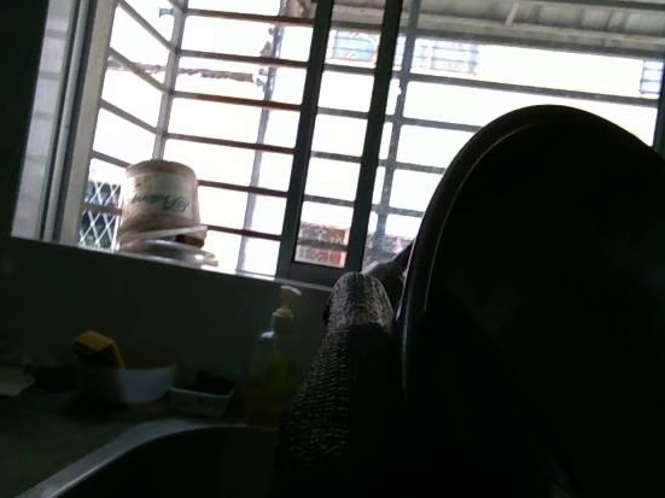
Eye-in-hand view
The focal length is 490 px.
Q: Determine whether pixel [246, 369] is located at a distance greater than 1000 millimetres from the camera. Answer yes or no.
A: No.
Q: what is distance of pixel [643, 445] to the camera
I need it in millimetres.
A: 158 millimetres.
Q: What's the distance from my viewpoint to pixel [373, 334]? I need it in millimetres.
A: 74 millimetres.
Q: farther from camera: pixel [366, 246] or pixel [109, 466]?
A: Pixel [366, 246].
Q: depth from camera for pixel [634, 223]
I need it in millimetres.
A: 155 millimetres.
